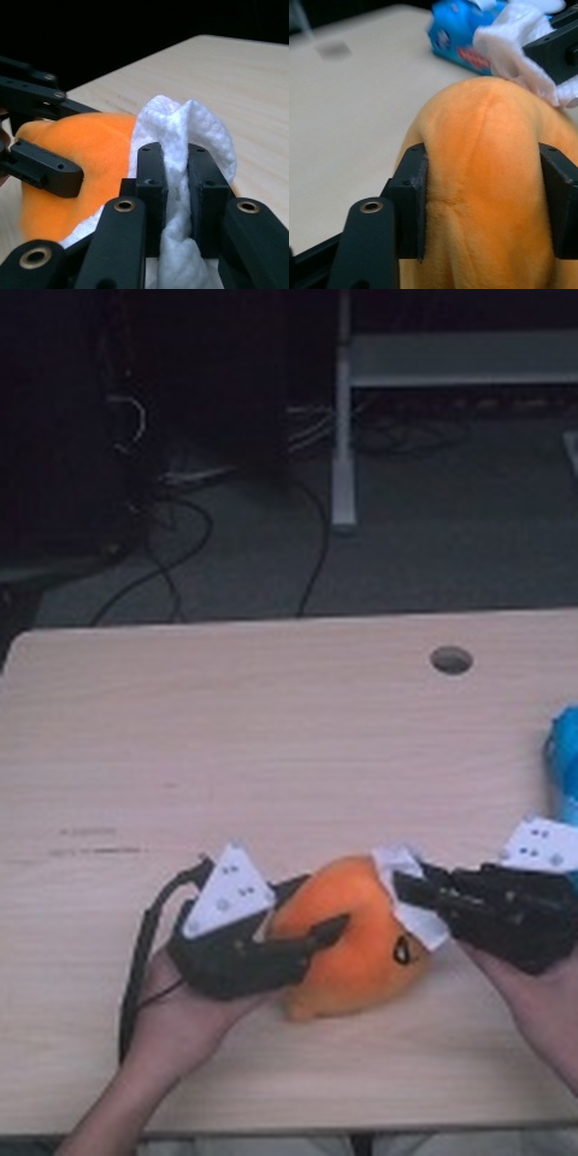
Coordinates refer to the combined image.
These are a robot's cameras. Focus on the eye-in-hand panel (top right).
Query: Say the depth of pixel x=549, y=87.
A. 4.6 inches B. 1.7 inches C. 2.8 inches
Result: A. 4.6 inches
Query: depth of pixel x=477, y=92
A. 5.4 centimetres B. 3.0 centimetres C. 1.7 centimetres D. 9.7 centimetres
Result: D. 9.7 centimetres
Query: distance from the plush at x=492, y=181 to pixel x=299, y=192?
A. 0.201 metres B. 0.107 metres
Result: A. 0.201 metres
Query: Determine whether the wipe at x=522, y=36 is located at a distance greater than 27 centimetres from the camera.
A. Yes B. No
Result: B. No
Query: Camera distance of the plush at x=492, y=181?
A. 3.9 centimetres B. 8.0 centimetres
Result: B. 8.0 centimetres
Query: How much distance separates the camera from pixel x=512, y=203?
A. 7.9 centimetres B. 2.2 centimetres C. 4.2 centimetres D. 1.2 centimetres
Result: A. 7.9 centimetres
